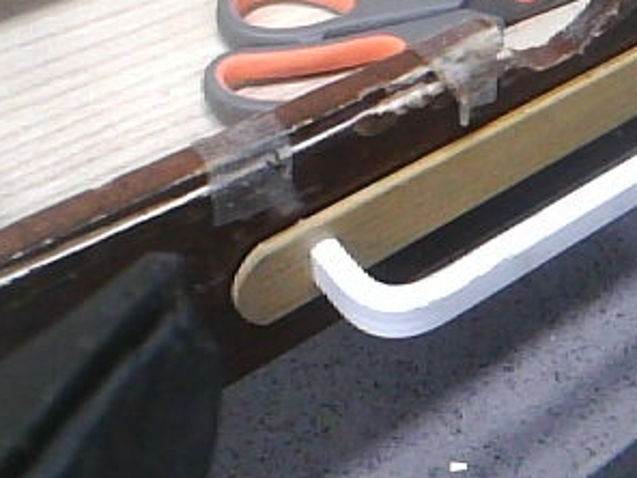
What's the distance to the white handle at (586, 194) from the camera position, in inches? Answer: 10 inches
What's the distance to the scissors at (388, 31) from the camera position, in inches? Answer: 14 inches
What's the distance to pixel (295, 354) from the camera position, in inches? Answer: 17 inches
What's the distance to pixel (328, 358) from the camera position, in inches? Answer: 17 inches
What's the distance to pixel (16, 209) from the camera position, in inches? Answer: 13 inches
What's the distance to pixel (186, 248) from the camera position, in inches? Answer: 9 inches
